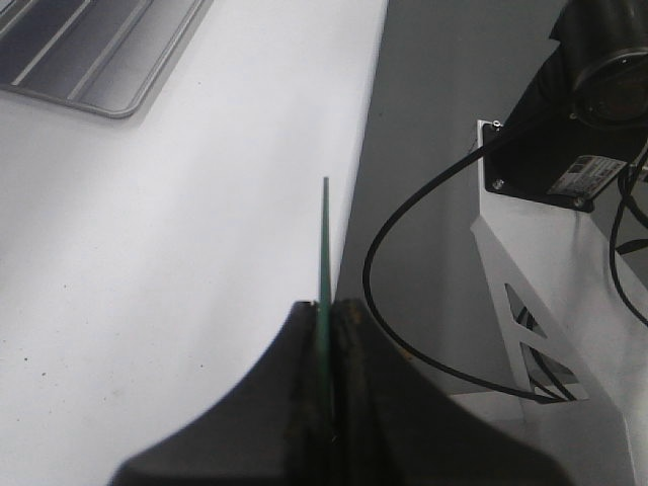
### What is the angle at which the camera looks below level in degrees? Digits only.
56

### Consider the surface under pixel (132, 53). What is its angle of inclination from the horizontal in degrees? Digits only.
1

